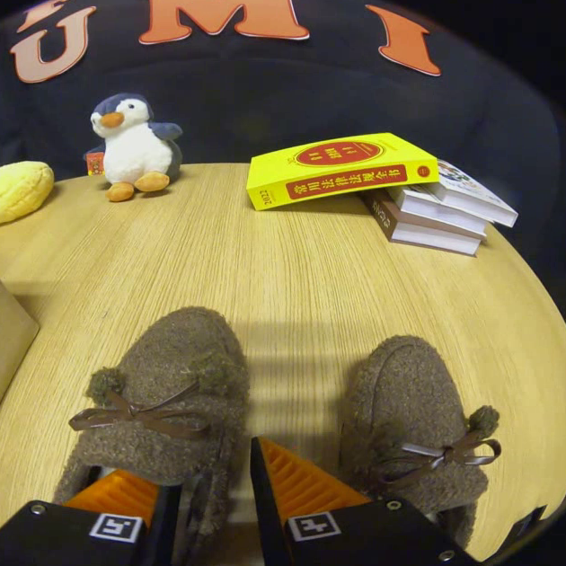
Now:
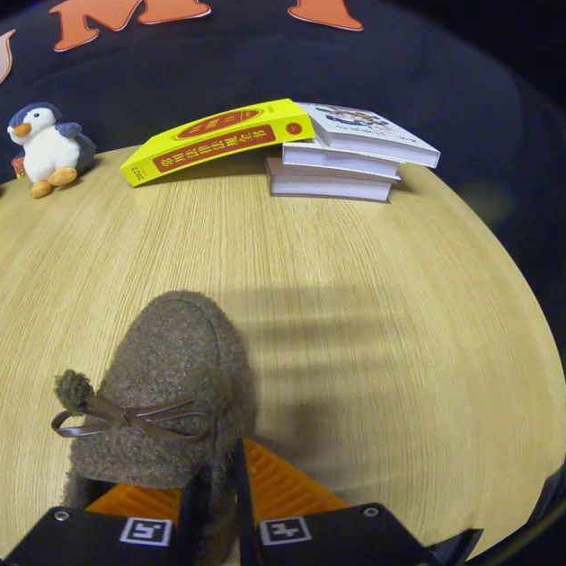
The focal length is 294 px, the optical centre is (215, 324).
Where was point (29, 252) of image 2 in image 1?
[128, 263]
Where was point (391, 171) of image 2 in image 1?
[481, 228]
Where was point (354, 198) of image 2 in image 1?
[452, 250]
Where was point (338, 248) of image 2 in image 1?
[456, 299]
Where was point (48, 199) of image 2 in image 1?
[131, 206]
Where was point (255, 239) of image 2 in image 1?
[395, 284]
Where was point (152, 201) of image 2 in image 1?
[275, 229]
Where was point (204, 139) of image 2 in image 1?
[342, 171]
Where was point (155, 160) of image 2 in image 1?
[289, 185]
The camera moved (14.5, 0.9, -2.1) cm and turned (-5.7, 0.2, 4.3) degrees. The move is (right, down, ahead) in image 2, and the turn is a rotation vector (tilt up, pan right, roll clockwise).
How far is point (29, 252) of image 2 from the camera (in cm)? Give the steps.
Same point in image 1: (128, 263)
Lens distortion: too large to triangulate
Depth ≈ 32.9 cm
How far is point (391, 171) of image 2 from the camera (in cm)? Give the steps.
Same point in image 1: (481, 228)
Lens distortion: too large to triangulate
Depth ≈ 27.3 cm
